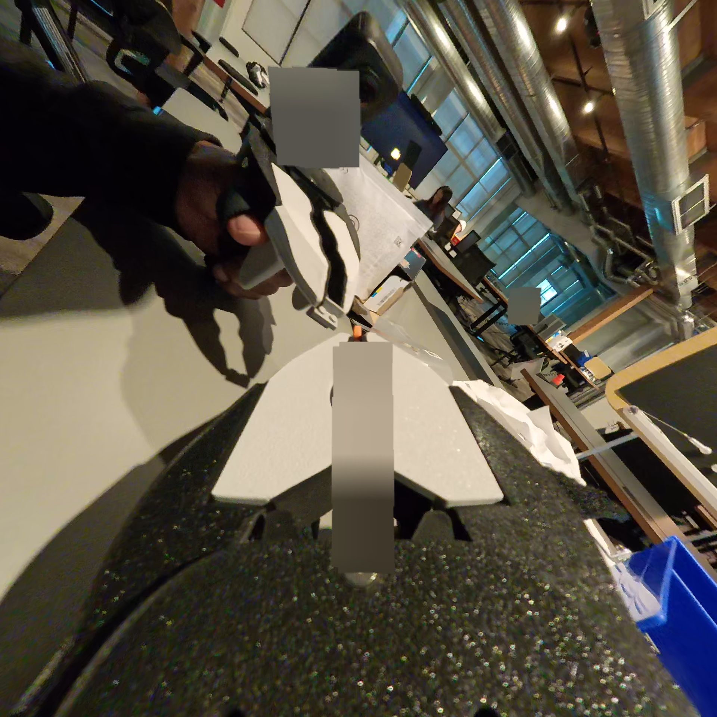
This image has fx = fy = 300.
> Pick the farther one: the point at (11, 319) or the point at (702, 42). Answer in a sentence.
Of the point at (11, 319) and the point at (702, 42), the more remote from the camera is the point at (702, 42).
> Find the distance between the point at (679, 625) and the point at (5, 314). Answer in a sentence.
Measured point to point, the point at (679, 625) and the point at (5, 314) are 0.622 meters apart.
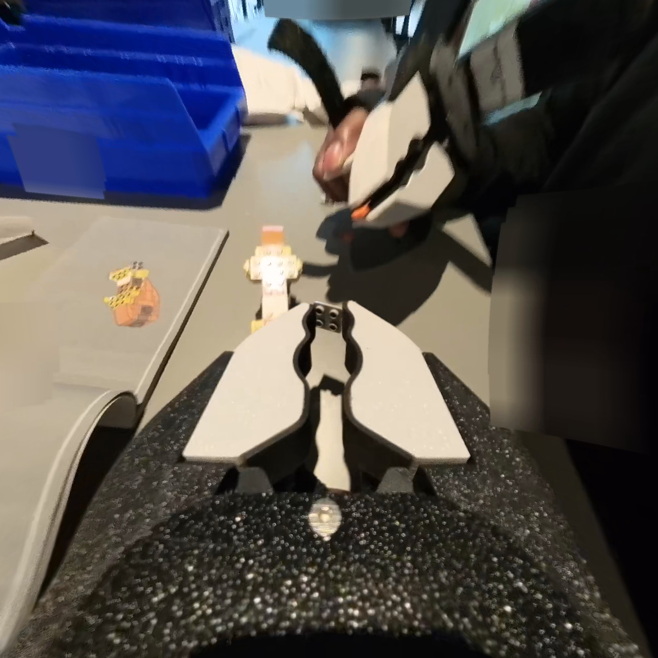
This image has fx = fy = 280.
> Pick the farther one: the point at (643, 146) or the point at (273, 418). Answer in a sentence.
Of the point at (643, 146) and the point at (273, 418), the more remote from the camera is the point at (643, 146).
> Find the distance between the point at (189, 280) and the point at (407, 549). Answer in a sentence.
Measured point to point, the point at (189, 280) and the point at (407, 549) are 0.240 meters apart.
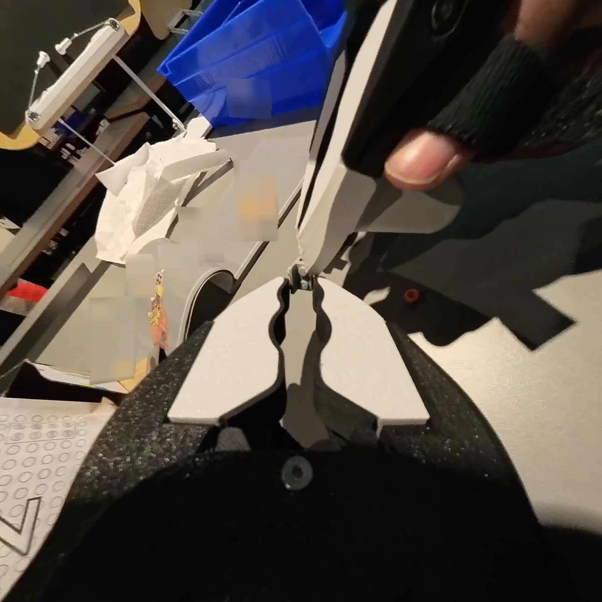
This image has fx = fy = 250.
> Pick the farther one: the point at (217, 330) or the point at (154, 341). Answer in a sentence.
Of the point at (217, 330) and the point at (154, 341), the more remote from the camera is the point at (154, 341).
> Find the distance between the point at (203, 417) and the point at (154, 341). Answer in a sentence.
Measured point to point, the point at (203, 417) and the point at (154, 341) are 0.221 meters apart.
